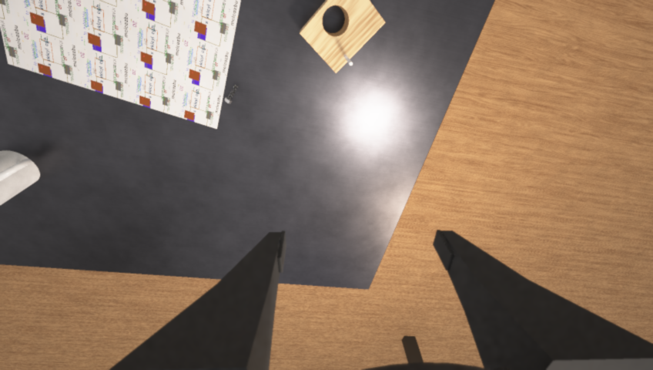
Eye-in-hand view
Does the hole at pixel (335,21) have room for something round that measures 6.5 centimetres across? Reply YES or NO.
NO

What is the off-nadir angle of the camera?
34°

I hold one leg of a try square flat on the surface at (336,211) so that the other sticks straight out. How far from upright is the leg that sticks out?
0°

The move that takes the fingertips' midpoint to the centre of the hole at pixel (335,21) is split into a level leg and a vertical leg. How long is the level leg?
6.6 centimetres

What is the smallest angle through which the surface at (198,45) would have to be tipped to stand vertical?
90°

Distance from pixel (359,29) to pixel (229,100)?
22.6 centimetres

